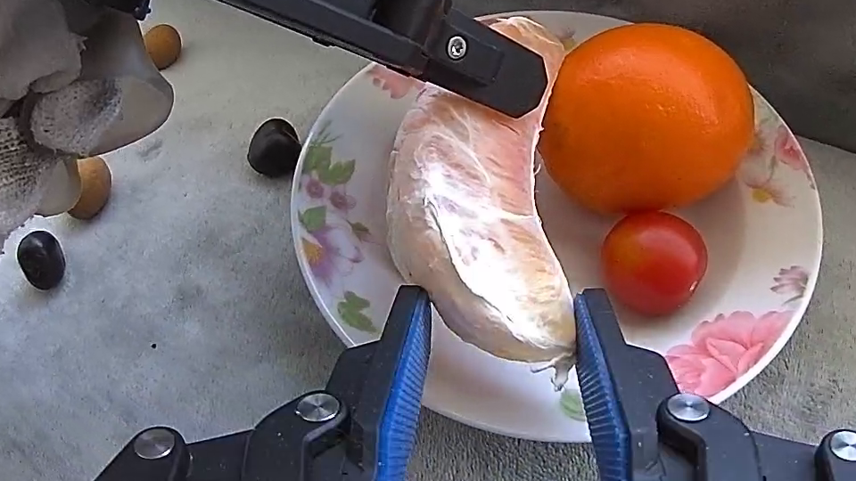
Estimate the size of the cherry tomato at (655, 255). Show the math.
Real span ≈ 3.1 cm
Endpoints: (625, 306), (678, 217)
Span in the image = √((678 - 625)² + (306 - 217)²) = 104 px
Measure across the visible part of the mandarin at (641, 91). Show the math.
Real span ≈ 5.9 cm
Endpoints: (633, 24), (655, 208)
Span in the image = √((655 - 633)² + (208 - 24)²) = 185 px
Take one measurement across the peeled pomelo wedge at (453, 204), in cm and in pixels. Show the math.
Real span ≈ 3.5 cm
Endpoints: (387, 207), (534, 201)
Span in the image = √((534 - 387)² + (207 - 201)²) = 147 px
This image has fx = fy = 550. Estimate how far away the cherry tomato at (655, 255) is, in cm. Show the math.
Depth = focal length × real span / span in the image = 550 × 3.1 / 104 = 16.4 cm
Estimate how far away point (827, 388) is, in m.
0.15
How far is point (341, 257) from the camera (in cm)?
16.1
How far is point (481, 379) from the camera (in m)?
0.14
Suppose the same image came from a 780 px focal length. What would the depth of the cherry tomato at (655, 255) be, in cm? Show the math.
Depth = focal length × real span / span in the image = 780 × 3.1 / 104 = 23.2 cm
